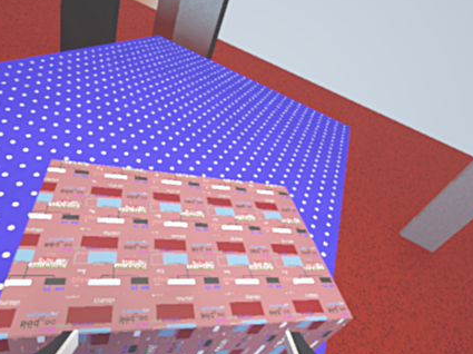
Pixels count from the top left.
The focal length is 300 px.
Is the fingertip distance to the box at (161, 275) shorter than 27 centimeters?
yes
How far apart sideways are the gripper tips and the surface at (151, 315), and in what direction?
left by 2.9 centimeters
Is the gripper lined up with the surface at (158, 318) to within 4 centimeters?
no
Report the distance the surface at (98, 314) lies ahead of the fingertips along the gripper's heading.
8.2 centimeters
